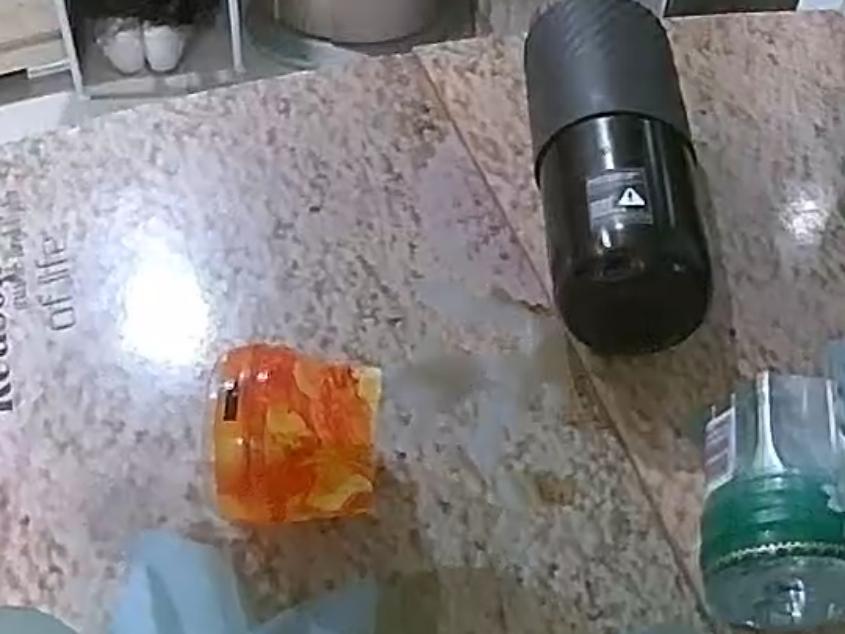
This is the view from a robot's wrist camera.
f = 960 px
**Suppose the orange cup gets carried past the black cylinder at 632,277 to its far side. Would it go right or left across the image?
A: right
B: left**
A

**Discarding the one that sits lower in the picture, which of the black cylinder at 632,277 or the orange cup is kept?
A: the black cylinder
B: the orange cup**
A

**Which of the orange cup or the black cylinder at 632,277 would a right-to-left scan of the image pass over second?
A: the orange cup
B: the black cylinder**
A

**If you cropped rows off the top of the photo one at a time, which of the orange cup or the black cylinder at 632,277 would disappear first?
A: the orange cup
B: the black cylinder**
B

